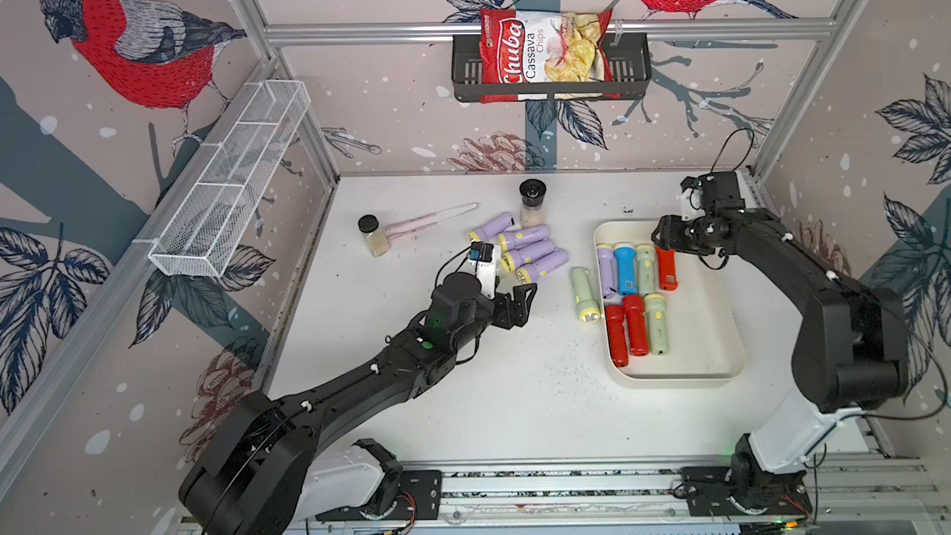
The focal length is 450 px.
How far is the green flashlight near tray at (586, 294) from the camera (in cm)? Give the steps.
Edge pixels: (582, 265), (590, 323)
Actual span ≈ 13.1 cm
Span in the image = √((590 − 582)² + (323 − 265)²) = 59 px
Distance from the camera = focal length × actual span ÷ span in the image = 450 × 13.1 ÷ 59 = 99.9 cm
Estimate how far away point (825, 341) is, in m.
0.48
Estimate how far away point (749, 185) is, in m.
1.24
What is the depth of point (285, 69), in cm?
101.0
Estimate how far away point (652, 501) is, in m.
0.74
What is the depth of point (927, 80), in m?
0.74
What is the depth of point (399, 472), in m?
0.68
